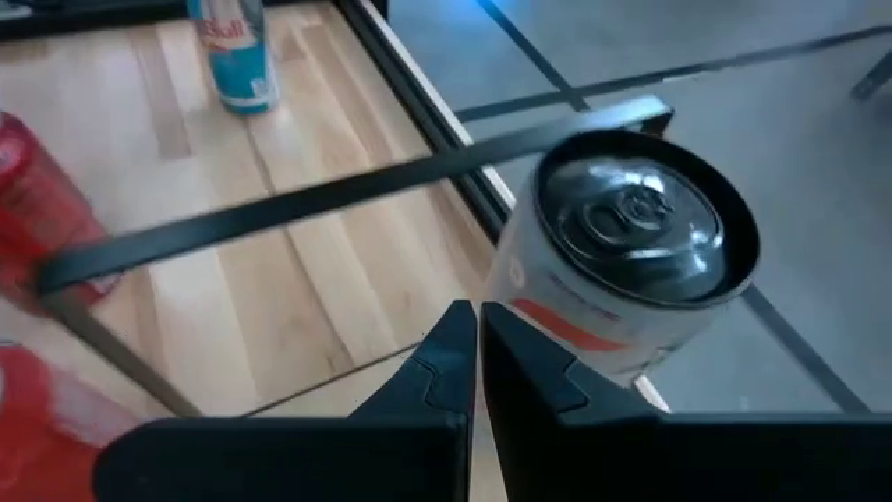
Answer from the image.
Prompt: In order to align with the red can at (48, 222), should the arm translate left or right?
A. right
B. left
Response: B. left

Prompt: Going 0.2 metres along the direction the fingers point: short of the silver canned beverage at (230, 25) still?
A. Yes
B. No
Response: A. Yes

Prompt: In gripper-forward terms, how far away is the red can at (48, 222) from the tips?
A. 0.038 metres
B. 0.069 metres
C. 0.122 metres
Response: C. 0.122 metres

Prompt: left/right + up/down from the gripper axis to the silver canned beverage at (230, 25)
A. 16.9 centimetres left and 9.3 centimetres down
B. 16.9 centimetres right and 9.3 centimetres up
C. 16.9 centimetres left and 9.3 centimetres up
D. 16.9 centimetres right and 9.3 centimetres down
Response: C. 16.9 centimetres left and 9.3 centimetres up

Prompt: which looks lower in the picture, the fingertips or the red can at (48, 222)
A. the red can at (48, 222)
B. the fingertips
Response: B. the fingertips

